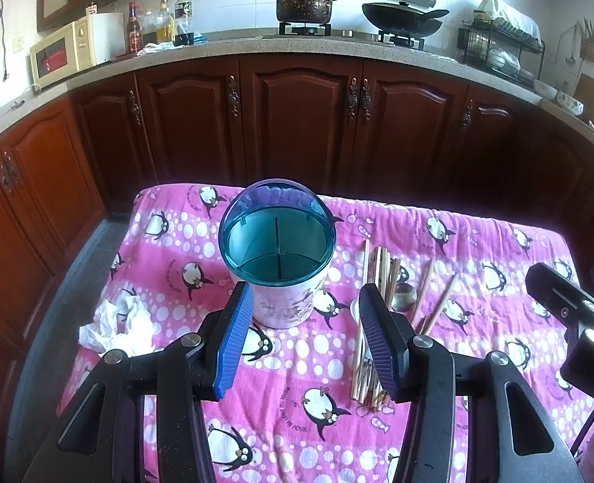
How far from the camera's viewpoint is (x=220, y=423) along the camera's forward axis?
0.23 meters

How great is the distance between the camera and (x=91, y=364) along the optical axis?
0.25 metres

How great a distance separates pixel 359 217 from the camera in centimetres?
41.1

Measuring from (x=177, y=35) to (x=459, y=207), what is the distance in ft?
4.68

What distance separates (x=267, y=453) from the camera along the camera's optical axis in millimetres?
213

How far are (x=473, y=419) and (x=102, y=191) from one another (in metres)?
1.47

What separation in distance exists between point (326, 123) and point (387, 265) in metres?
0.65

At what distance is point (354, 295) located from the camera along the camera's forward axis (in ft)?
1.19

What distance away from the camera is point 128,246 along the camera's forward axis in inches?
16.17

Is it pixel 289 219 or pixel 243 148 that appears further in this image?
pixel 243 148

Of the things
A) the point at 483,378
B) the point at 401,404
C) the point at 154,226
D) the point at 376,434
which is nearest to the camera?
the point at 483,378

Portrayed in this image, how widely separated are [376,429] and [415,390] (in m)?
0.23

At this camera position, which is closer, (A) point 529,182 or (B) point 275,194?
(B) point 275,194

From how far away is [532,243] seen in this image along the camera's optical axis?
14.53 inches

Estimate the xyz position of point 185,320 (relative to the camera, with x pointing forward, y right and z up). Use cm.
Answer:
(32.4, -14.5, -10.5)

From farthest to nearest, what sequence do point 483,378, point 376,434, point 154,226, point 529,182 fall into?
1. point 529,182
2. point 154,226
3. point 376,434
4. point 483,378

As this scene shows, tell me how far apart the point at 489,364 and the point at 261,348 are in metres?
0.28

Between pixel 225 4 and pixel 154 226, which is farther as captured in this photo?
pixel 225 4

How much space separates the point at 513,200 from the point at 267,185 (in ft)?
3.92

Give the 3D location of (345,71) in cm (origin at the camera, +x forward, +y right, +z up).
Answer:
(72.5, 15.2, 53.6)

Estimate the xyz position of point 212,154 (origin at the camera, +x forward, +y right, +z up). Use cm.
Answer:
(95.4, -32.2, 32.6)

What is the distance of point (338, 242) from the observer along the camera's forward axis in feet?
1.35

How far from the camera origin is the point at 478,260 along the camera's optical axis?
0.38m
